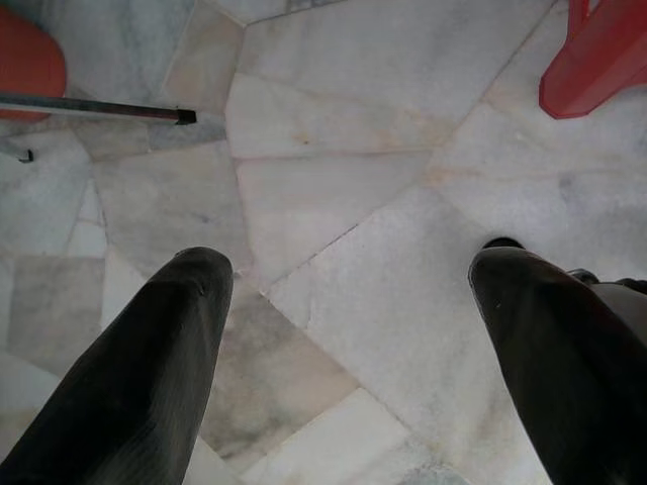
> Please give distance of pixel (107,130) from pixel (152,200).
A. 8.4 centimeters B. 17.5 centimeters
B. 17.5 centimeters
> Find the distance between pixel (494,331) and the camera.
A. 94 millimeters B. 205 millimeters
A. 94 millimeters
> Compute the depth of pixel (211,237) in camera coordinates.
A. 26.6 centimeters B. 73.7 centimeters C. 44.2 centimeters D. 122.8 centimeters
B. 73.7 centimeters
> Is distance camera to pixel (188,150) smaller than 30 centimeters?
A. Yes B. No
B. No
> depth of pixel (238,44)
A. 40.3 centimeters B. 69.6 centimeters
B. 69.6 centimeters
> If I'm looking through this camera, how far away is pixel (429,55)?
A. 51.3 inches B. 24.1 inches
B. 24.1 inches
